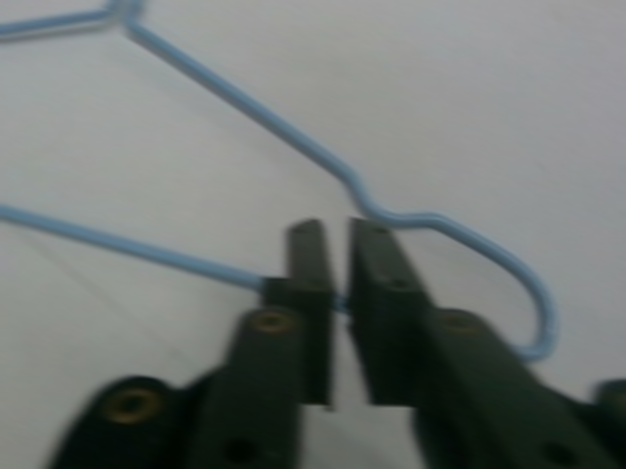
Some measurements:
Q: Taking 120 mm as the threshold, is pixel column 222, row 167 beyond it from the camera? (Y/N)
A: Y
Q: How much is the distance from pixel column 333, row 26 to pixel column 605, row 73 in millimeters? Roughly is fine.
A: Around 117 mm
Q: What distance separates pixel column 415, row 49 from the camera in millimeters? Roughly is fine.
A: Around 188 mm
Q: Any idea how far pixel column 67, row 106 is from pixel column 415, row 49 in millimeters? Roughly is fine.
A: Around 153 mm
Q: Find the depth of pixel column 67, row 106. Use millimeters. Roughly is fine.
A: Around 178 mm
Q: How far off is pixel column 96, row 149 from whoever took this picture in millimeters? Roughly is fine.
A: Around 170 mm
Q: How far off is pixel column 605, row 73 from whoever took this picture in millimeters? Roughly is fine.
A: Around 182 mm
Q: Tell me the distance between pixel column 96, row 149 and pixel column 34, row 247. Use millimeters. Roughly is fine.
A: Around 45 mm
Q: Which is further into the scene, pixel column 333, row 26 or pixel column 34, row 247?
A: Pixel column 333, row 26
